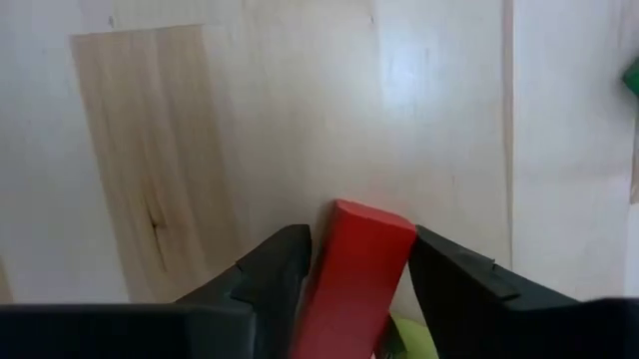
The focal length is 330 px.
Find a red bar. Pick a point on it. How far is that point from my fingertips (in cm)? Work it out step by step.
Where the fingertips would meet: pixel (357, 236), depth ≈ 10.9 cm
Red bar: pixel (355, 261), depth ≈ 9.1 cm
Forward = object depth − fingertip depth = 9.1 − 10.9 = -1.8 cm
Right of the fingertips ≈ -0.2 cm
Down from the fingertips ≈ 0.4 cm
Straight-line distance = √(forward² + right² + down²) = √((-1.8)² + (-0.2)² + 0.4²) = 1.9 cm
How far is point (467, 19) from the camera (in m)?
0.097
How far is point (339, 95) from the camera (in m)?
0.099
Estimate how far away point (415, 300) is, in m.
0.111
